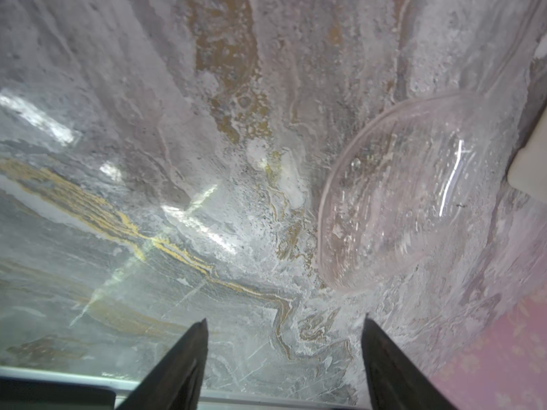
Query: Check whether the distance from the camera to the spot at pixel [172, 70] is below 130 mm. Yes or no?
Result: Yes
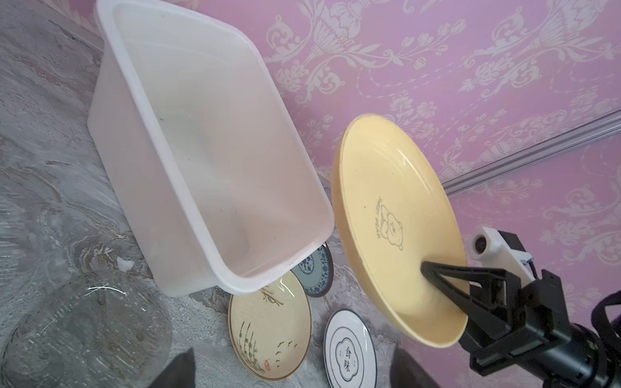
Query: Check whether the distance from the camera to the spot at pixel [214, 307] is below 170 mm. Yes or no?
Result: No
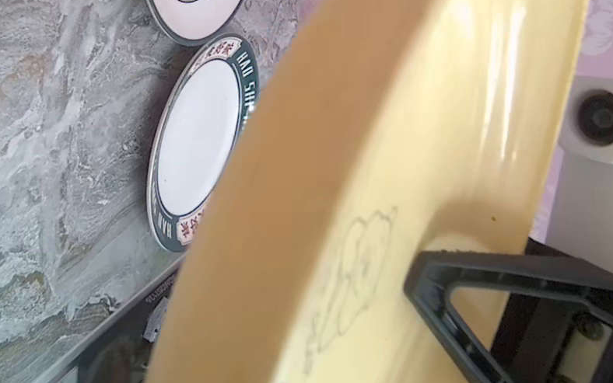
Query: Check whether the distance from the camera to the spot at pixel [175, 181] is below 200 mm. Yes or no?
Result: No
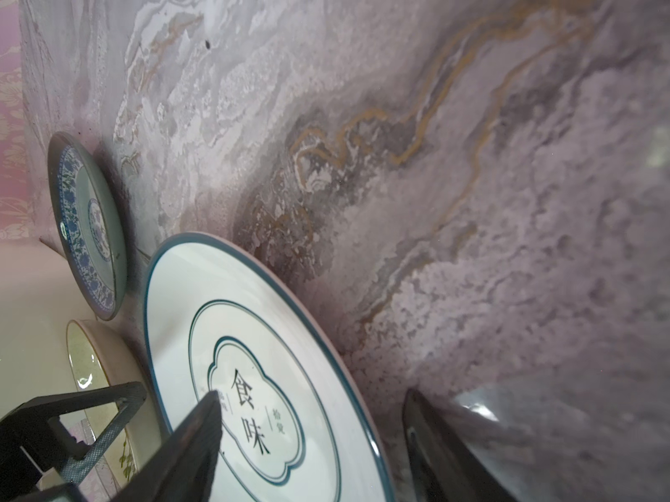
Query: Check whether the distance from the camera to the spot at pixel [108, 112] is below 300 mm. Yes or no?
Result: Yes
